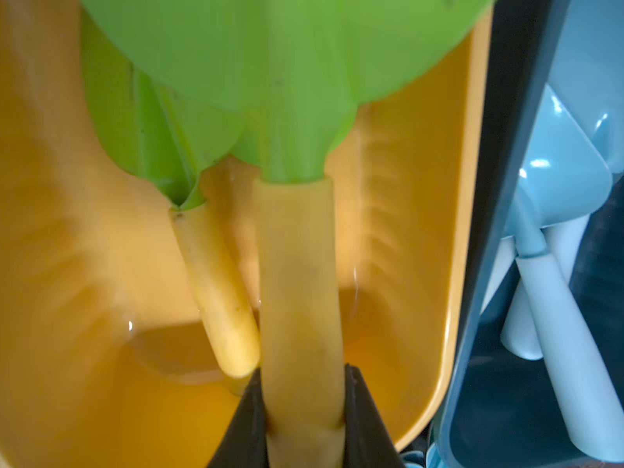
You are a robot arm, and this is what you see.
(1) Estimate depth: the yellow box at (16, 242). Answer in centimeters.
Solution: 9.0
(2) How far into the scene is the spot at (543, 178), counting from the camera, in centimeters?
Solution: 14.3
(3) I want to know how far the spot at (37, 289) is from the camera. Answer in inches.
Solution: 3.8
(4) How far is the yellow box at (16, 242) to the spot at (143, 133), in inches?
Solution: 2.2
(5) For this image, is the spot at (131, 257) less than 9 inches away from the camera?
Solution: yes
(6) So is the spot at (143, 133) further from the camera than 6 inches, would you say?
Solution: no
